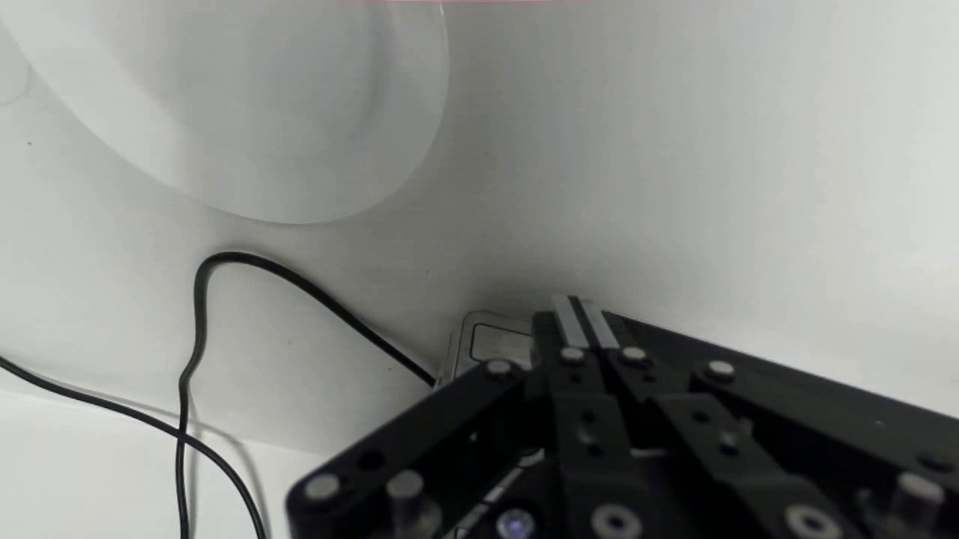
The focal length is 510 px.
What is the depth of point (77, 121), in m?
0.272
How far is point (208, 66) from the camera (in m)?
0.238
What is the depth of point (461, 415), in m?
0.105
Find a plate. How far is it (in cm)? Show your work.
Location: (300, 176)
Edge pixels: (71, 111), (443, 111)
Span in pixels = 443 - 71 = 372 px
Actual span ~ 18.0 cm
Depth = focal length * actual span / span in pixels = 510 * 18.0 / 372 = 24.7 cm
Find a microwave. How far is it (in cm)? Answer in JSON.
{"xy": [500, 342], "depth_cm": 30.6}
